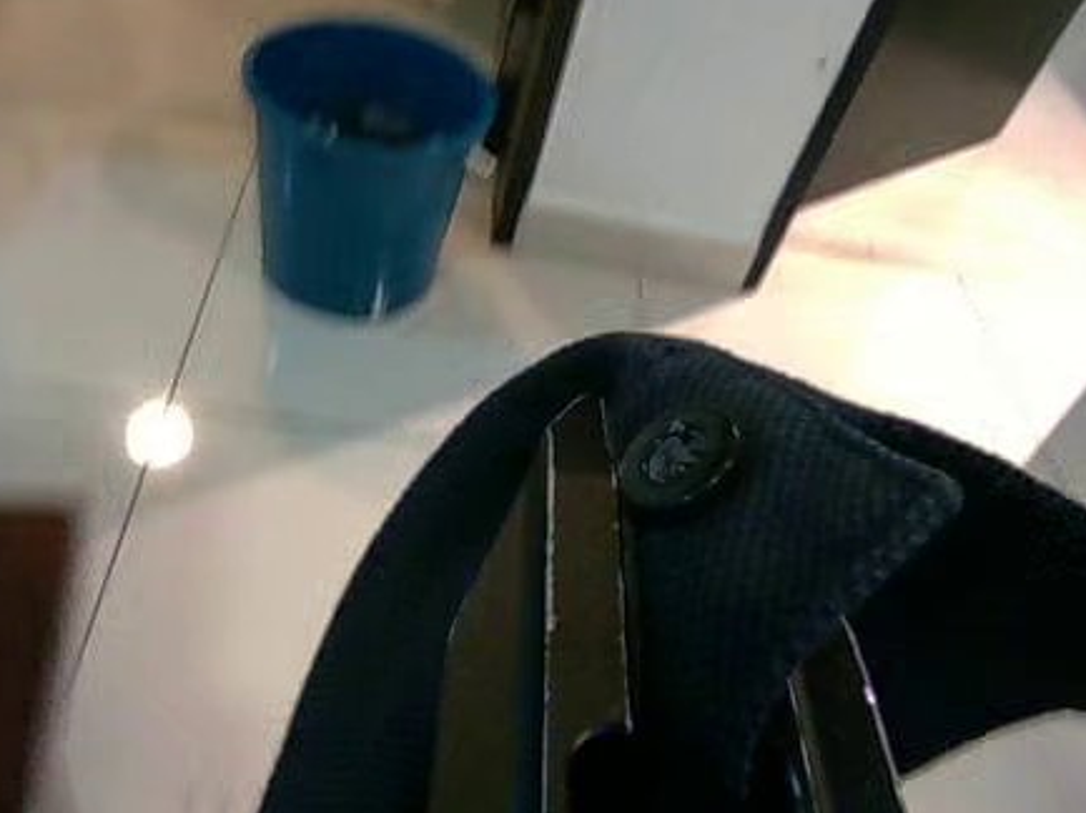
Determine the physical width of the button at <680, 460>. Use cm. around 1.0 centimeters
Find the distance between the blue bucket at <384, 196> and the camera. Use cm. around 102.1 centimeters
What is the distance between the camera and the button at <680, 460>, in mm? around 81 millimeters
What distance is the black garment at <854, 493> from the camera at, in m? around 0.071 meters
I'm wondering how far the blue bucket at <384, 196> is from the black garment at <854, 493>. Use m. around 0.975 meters
